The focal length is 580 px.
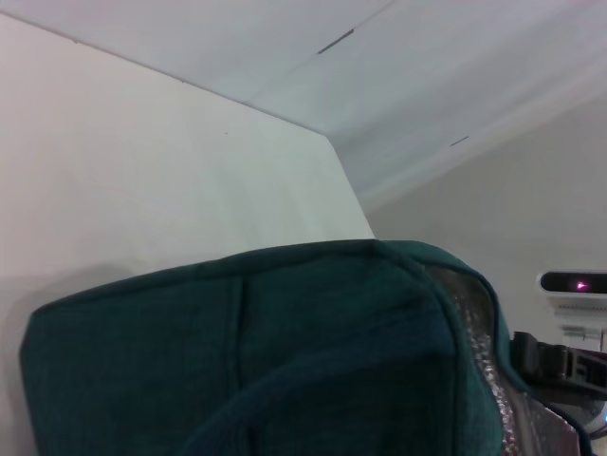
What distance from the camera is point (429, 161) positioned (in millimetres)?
1262

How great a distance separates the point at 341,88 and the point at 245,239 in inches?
10.91

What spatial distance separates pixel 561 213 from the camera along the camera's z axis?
1359 millimetres

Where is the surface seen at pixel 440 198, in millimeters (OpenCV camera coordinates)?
(355, -81, 1440)

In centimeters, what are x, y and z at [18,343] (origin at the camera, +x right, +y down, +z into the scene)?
(-13.7, 5.5, 28.6)

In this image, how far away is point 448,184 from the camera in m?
1.43

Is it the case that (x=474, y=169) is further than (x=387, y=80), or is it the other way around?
(x=474, y=169)

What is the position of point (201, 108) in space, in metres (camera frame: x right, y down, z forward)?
(-0.091, -0.116, 0.551)

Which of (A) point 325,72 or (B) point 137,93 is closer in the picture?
(B) point 137,93

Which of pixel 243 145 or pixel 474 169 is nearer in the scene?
pixel 243 145

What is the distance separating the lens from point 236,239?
508 millimetres

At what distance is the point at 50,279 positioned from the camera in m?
0.32

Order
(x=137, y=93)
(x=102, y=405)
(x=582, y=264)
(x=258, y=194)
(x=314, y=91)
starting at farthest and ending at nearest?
(x=582, y=264)
(x=314, y=91)
(x=258, y=194)
(x=137, y=93)
(x=102, y=405)

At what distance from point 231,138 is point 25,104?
9.59 inches

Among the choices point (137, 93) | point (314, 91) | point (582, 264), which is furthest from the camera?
point (582, 264)

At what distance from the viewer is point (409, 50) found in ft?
2.21

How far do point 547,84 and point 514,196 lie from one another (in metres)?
0.39

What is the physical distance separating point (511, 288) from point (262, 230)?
1.02 m

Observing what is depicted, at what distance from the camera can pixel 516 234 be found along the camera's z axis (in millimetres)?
1391

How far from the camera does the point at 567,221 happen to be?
1.36 m

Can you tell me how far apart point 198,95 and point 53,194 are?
0.24 meters

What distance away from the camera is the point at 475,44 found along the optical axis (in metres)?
0.73

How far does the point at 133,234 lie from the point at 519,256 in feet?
3.90
